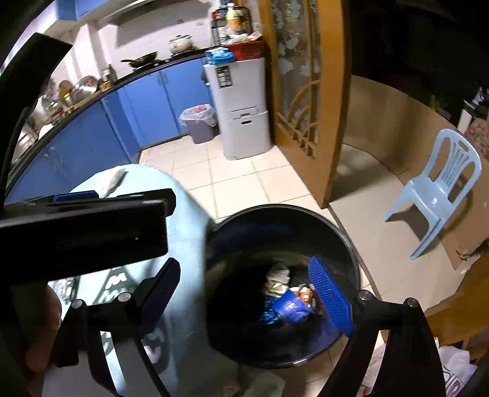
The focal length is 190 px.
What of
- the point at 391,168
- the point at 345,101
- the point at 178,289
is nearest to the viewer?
the point at 178,289

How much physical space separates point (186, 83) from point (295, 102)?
1057 mm

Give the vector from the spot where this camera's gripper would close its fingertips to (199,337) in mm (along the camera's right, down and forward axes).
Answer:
(-46, 95, 23)

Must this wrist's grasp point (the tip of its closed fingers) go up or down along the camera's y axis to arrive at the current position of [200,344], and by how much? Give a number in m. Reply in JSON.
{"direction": "down", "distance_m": 0.103}

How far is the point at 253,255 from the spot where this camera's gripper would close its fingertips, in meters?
0.260

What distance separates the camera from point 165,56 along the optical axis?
1310 mm

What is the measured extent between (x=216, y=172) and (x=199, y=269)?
112.4cm

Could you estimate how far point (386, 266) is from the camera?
0.648m

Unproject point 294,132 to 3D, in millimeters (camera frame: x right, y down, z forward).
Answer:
(294, -438, 1003)

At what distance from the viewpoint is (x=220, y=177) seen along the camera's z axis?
123.3 centimetres

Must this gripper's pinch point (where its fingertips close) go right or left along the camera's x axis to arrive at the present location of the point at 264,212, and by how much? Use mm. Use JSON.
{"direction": "right", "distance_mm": 30}

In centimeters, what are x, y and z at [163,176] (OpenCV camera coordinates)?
(-14.7, -5.7, 32.0)

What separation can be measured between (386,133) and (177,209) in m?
1.484

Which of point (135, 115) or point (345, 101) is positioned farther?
point (135, 115)

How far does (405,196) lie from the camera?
62.5 cm

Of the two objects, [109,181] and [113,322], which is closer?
[113,322]

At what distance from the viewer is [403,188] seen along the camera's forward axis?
91.8cm

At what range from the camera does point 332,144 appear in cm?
67.7

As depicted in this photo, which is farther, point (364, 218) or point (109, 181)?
point (364, 218)

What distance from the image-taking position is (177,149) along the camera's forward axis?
5.228 ft

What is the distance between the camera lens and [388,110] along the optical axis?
90.4cm

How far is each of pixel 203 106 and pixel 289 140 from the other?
0.909 metres

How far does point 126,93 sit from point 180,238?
1.767m

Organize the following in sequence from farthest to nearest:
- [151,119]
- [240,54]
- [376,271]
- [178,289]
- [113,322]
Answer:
[151,119] > [240,54] > [376,271] > [178,289] > [113,322]

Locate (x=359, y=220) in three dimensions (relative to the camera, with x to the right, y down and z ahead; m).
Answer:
(0.595, 0.068, 0.834)

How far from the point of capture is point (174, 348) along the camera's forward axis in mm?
137

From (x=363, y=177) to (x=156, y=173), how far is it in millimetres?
1176
